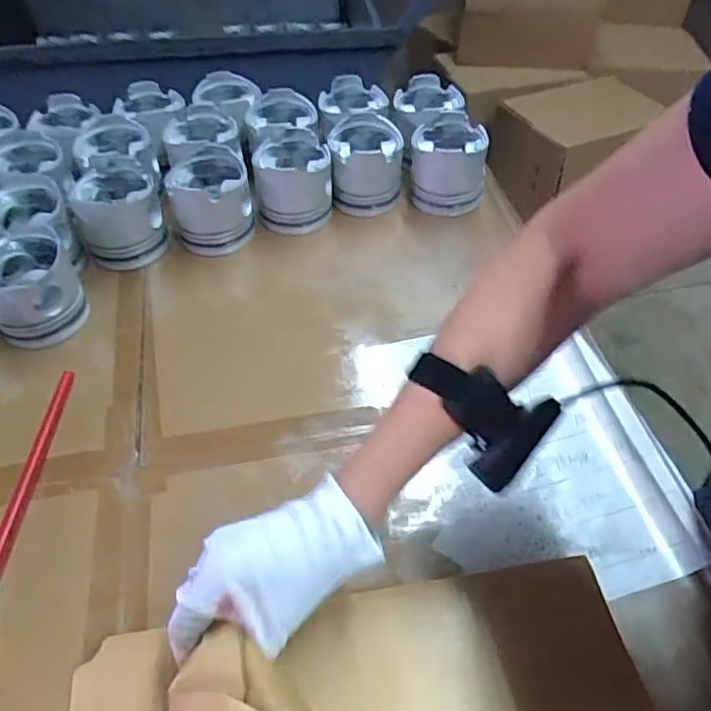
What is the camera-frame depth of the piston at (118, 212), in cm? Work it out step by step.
Edges: (118, 166), (118, 270)
Actual size across the view ≈ 12.4 cm
Size in the image = 270 - 166 = 104 px
Focal length ≈ 620 px
Depth = focal length × actual size / size in the image = 620 × 12.4 / 104 = 73.9 cm
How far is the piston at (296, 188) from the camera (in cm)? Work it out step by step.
Edges: (295, 128), (295, 234)
Actual size across the view ≈ 13.2 cm
Size in the image = 234 - 128 = 106 px
Depth = focal length × actual size / size in the image = 620 × 13.2 / 106 = 77.2 cm
